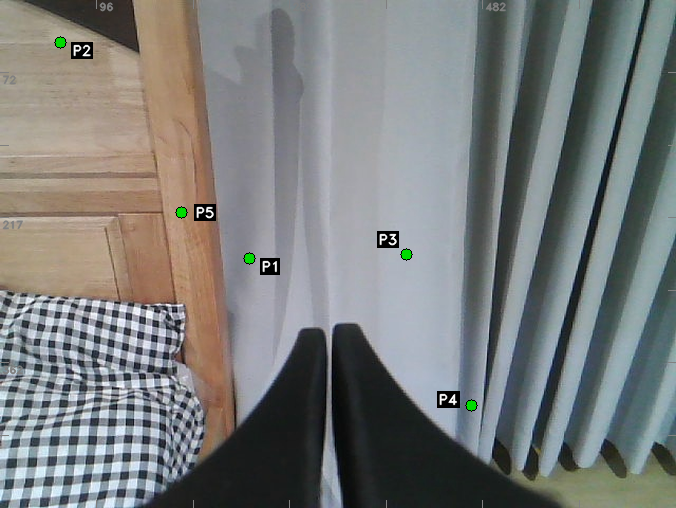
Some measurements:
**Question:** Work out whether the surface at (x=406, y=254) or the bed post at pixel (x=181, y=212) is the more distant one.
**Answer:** Between the bed post at pixel (x=181, y=212) and the surface at (x=406, y=254), the one that lies farther from the camera is the surface at (x=406, y=254).

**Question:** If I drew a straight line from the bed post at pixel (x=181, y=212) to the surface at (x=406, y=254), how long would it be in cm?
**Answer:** The distance of the bed post at pixel (x=181, y=212) from the surface at (x=406, y=254) is about 36.7cm.

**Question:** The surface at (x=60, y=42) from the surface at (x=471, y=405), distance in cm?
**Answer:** The surface at (x=60, y=42) and the surface at (x=471, y=405) are 98.6cm apart.

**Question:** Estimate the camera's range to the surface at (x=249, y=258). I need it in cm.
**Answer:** The range from the camera to the surface at (x=249, y=258) is 88.4cm.

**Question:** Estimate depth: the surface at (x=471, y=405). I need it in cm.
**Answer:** Measured from the camera, the surface at (x=471, y=405) is 111.0cm away.

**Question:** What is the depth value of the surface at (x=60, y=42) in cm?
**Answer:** Along the camera's viewing axis, the surface at (x=60, y=42) is 65.2cm out.

